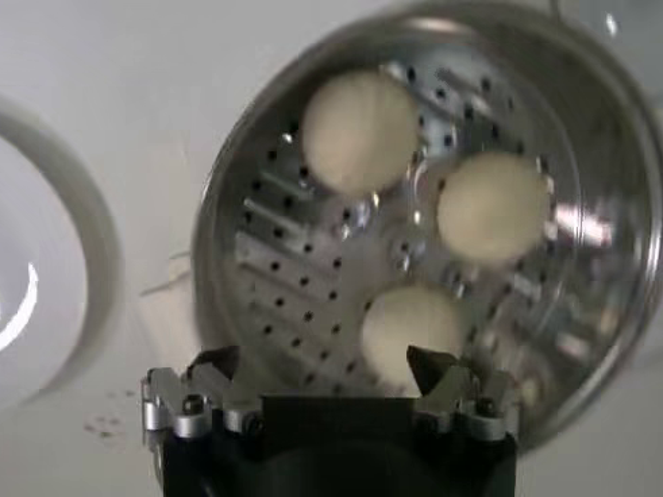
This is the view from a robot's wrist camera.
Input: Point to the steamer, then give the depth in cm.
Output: (623, 345), 31.6 cm
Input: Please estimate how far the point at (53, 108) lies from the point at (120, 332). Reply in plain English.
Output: ~23.3 cm
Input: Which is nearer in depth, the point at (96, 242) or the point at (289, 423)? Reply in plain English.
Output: The point at (289, 423) is closer to the camera.
